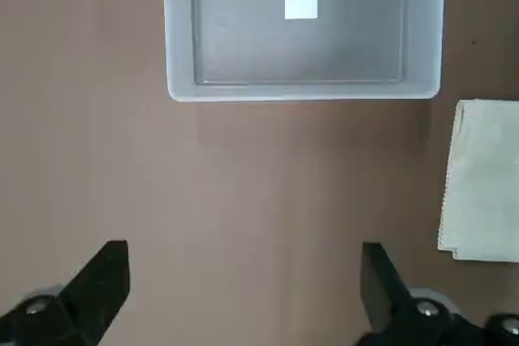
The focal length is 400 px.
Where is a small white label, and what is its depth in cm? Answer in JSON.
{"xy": [301, 7], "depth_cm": 55.4}
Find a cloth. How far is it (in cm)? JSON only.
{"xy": [518, 180], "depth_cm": 56.7}
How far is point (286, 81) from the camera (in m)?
0.570
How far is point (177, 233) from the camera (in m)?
0.602
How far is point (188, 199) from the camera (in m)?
0.594
